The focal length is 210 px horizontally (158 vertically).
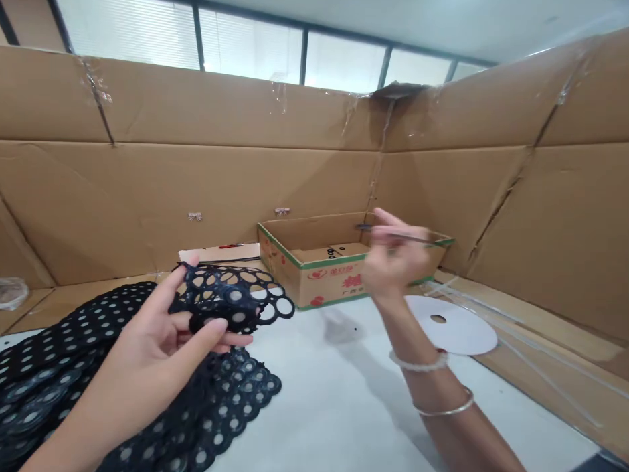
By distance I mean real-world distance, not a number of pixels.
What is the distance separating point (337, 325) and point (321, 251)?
1.101ft

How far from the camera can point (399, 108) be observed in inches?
24.13

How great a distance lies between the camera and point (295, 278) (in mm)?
450

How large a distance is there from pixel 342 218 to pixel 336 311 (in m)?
0.41

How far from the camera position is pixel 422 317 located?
0.51 m

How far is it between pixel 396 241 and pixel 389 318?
0.12m

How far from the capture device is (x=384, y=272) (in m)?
0.26

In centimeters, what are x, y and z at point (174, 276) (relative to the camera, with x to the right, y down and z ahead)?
(-11.1, 4.4, 15.6)

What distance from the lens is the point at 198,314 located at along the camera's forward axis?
0.512 feet

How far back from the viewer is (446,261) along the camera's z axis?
0.62 meters

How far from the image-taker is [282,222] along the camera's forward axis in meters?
0.66

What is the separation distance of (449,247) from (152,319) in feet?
2.08

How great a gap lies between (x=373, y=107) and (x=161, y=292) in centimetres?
73.5

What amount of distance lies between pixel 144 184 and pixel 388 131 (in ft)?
2.24

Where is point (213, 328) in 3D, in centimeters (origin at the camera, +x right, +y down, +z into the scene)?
(-7.5, 9.2, 15.2)

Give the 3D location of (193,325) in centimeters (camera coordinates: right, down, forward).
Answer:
(-9.2, 9.2, 15.4)

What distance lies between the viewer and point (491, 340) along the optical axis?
0.47 m

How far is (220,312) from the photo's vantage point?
165mm
